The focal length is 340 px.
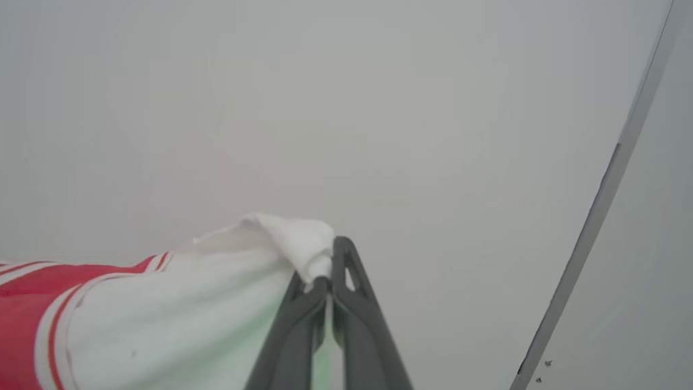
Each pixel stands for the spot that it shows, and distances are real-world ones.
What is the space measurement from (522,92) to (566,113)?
0.052 metres

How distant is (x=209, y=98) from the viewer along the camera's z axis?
38.7cm

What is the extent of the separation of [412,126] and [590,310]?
0.407 m

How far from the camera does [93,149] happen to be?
414 millimetres

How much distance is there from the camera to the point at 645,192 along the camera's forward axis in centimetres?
45.3

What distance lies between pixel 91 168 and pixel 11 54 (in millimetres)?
173

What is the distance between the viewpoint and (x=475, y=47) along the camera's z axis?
355mm

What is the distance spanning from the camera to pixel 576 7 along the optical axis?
34.2cm

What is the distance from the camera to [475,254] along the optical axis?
1.402 feet

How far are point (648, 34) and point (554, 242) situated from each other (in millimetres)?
237

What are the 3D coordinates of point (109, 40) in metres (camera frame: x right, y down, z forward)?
(-0.282, -0.185, 0.372)

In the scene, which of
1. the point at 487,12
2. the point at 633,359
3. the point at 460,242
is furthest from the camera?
the point at 633,359

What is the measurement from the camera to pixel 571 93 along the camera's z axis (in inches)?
14.24

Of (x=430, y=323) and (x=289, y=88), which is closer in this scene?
(x=289, y=88)

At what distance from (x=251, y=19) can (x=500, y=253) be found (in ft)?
1.309

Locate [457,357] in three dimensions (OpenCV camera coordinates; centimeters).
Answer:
(15.4, 22.6, 48.1)

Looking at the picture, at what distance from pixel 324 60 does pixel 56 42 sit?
333 mm

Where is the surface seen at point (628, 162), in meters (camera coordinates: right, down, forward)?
(0.357, -0.041, 0.441)

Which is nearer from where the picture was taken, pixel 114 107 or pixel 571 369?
pixel 114 107

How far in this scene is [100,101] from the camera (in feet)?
1.293

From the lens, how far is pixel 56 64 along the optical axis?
0.383 meters

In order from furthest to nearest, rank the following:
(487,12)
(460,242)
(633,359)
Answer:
1. (633,359)
2. (460,242)
3. (487,12)

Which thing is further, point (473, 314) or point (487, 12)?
point (473, 314)
